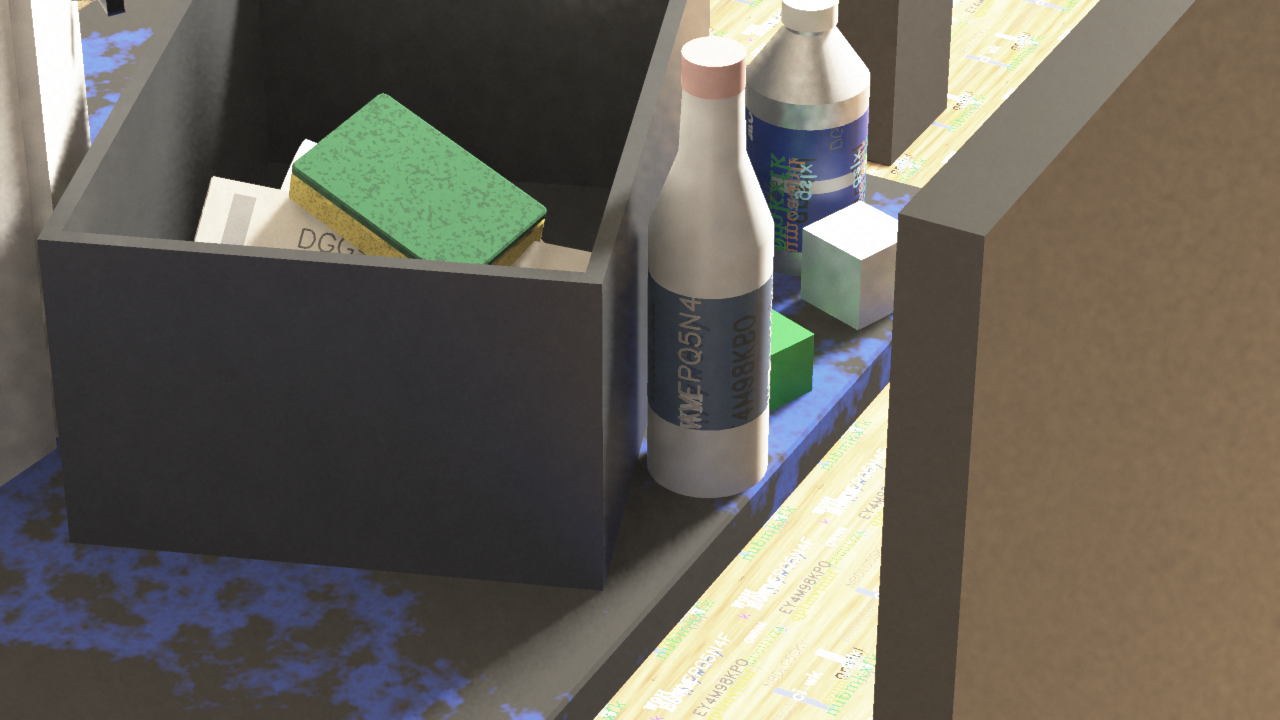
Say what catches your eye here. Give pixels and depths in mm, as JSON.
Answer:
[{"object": "sponge", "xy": [412, 192], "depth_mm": 1653}]

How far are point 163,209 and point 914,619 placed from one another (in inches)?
39.66

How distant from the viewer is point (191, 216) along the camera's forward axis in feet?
5.85

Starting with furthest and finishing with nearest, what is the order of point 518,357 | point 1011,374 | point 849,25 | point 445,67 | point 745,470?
point 849,25 → point 445,67 → point 745,470 → point 518,357 → point 1011,374

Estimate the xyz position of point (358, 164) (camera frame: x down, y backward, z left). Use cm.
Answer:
(-9.5, -165.9, 13.7)

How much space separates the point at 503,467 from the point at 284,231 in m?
0.18

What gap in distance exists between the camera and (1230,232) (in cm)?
89.3

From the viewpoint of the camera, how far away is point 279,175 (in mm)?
1935

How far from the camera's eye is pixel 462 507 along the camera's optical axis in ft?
5.24

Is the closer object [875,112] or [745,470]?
[745,470]

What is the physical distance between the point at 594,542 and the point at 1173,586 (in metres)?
0.68

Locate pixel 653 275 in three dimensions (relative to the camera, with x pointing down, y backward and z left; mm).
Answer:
(-40, -1626, -6)

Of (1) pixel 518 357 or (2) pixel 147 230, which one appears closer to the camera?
(1) pixel 518 357

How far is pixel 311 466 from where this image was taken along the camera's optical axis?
1.60 m

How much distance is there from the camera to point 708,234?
5.240ft

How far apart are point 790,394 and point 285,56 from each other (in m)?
0.37

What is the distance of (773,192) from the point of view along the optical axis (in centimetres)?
182.8

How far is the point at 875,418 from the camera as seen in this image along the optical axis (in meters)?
3.21
